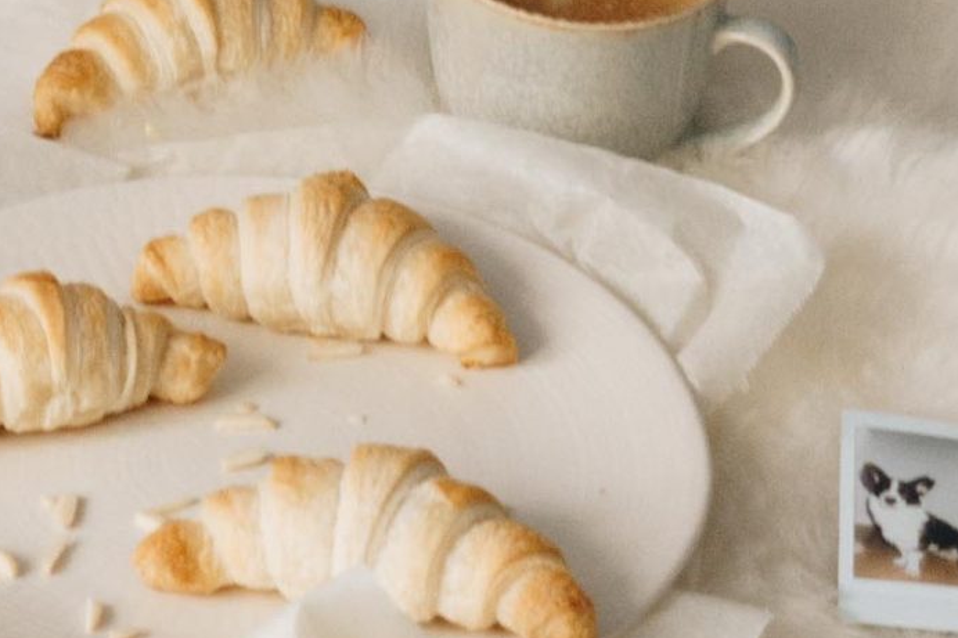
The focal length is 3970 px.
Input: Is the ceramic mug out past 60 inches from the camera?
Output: no
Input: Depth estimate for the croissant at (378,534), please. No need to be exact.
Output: The range from the camera to the croissant at (378,534) is 40 inches.
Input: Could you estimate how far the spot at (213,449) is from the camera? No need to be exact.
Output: The distance from the camera to the spot at (213,449) is 43 inches.
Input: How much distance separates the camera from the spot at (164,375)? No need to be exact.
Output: The camera is separated from the spot at (164,375) by 43 inches.
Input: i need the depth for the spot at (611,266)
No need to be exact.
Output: The spot at (611,266) has a depth from the camera of 46 inches.
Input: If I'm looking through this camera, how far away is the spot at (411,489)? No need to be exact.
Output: The range from the camera to the spot at (411,489) is 41 inches.
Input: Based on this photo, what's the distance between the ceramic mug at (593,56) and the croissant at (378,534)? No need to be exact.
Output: distance from the ceramic mug at (593,56) to the croissant at (378,534) is roughly 8 inches
